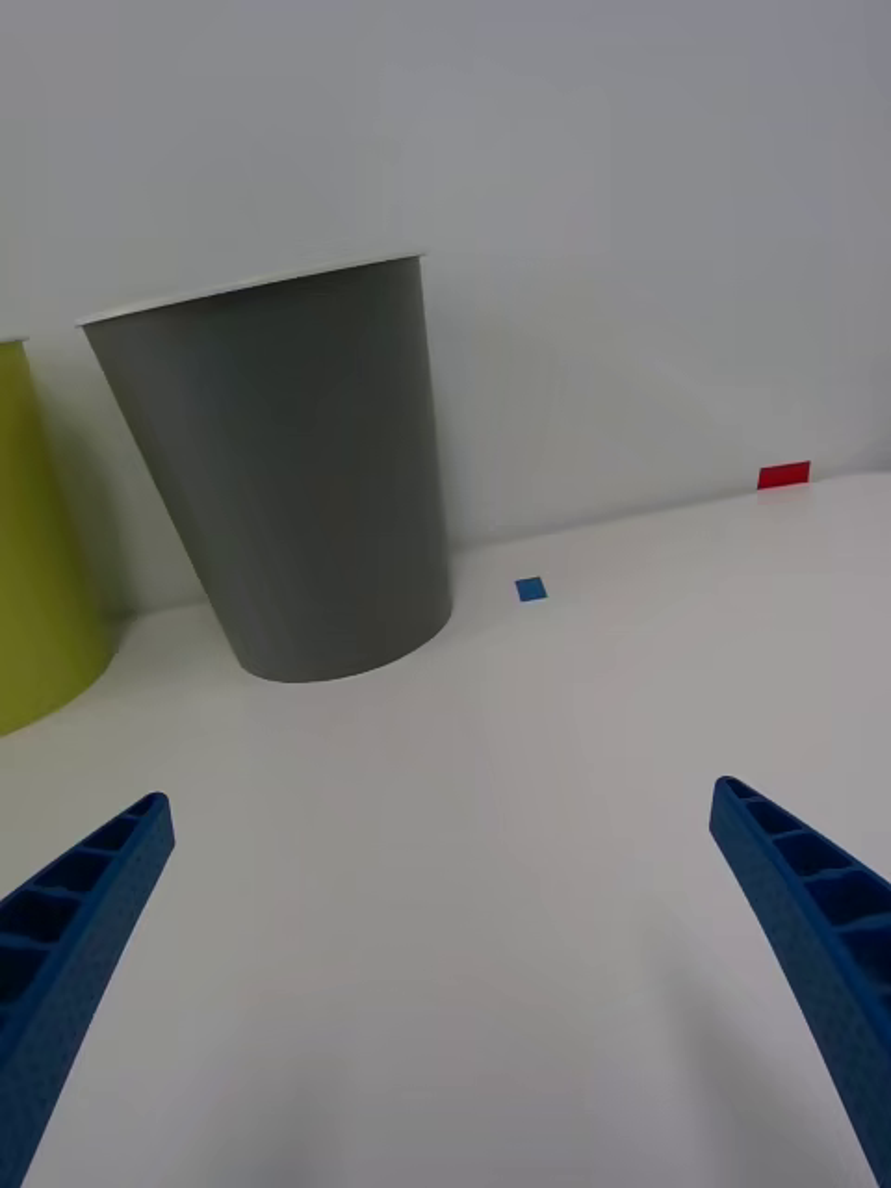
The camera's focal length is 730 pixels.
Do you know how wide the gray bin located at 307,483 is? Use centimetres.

Around 16.7 cm

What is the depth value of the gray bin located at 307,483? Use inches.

Around 15.5 in

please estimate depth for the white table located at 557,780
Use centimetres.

Around 32.9 cm

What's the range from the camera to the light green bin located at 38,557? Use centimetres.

Around 46.1 cm

